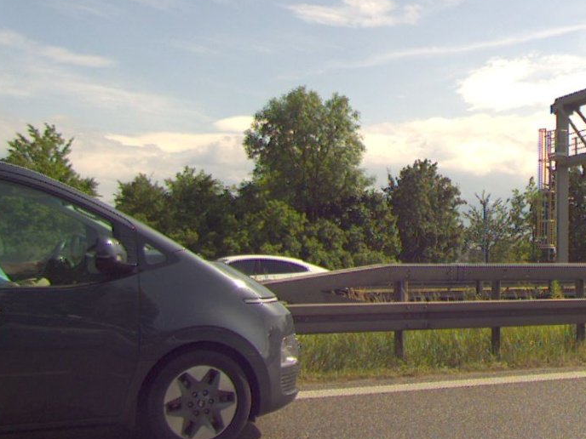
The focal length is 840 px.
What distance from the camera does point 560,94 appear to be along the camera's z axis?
1374 inches

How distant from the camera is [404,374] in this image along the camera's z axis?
8740 mm

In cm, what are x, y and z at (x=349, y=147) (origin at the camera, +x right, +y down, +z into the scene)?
(265, -314, 3793)

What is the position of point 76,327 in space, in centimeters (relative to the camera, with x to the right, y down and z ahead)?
(-135, 66, 555)

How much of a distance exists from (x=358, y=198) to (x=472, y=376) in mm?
29711

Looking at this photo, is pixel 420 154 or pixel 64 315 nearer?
pixel 64 315

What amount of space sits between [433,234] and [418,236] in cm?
148

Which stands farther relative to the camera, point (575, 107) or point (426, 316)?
point (575, 107)

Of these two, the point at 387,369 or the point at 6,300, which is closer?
the point at 6,300

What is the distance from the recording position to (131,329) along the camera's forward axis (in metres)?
5.63

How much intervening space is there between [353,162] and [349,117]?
7.15ft

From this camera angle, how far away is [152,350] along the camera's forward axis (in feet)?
19.3

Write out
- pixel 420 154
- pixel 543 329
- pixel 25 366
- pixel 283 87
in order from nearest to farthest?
pixel 25 366
pixel 543 329
pixel 283 87
pixel 420 154

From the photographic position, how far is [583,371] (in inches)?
338

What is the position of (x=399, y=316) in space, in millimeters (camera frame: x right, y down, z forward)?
(1210, 1064, 9420)

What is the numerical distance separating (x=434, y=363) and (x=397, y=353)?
0.71m

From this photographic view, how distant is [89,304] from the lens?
5604mm

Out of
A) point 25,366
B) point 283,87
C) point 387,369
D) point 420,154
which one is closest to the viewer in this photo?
point 25,366

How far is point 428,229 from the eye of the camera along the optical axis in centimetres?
5081

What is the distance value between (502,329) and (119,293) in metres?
6.31

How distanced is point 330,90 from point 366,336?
29655 mm

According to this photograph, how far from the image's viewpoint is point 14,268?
18.0 ft

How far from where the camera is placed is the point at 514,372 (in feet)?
28.3
